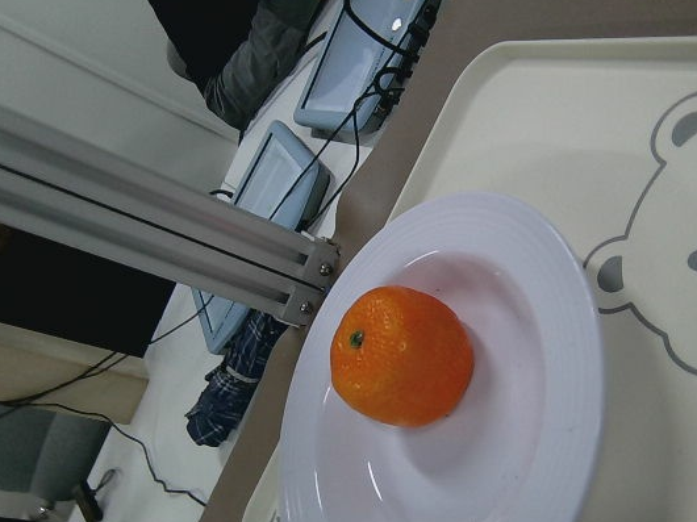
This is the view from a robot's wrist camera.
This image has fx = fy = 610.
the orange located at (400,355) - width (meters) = 0.072
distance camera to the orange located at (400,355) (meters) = 0.288
